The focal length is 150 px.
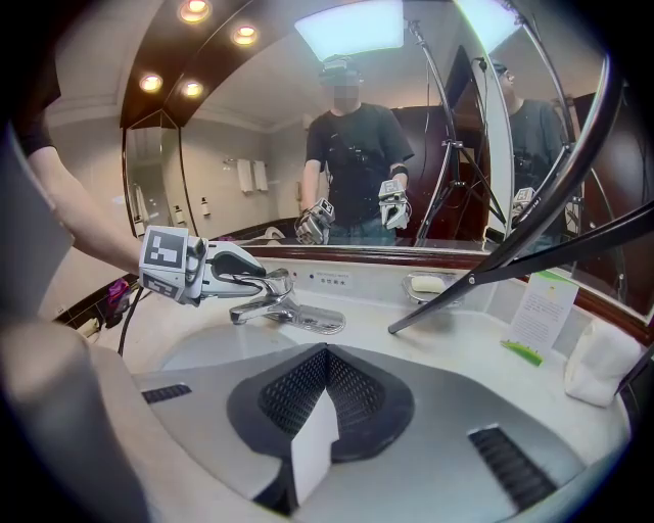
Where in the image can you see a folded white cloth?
(603, 363)

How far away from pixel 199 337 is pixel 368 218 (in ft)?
2.929

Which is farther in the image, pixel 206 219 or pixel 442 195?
pixel 206 219

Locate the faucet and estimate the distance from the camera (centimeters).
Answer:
[273, 303], 28.6 centimeters

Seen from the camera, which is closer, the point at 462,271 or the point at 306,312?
the point at 462,271

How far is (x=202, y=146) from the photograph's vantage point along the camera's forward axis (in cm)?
99.3

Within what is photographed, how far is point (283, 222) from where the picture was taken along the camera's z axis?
2012 mm

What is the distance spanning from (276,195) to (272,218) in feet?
1.009

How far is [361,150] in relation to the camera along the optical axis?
694mm

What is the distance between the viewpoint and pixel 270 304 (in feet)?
0.919

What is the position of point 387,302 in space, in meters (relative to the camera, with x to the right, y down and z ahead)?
(0.132, 0.088, 0.330)

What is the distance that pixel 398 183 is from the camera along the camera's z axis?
1.681 feet

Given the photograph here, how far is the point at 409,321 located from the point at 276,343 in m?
0.238

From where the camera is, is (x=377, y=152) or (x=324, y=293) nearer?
(x=324, y=293)

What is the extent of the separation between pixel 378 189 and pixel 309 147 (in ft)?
1.450

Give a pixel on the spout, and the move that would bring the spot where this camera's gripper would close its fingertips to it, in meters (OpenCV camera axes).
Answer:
(244, 314), offset (-0.132, 0.030, 0.124)

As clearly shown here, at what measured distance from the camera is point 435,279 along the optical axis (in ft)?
0.751

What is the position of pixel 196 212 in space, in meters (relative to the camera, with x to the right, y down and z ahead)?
(-1.181, -0.453, 1.096)

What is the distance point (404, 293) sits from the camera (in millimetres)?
307

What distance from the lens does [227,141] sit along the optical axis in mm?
1188

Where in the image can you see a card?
(541, 312)
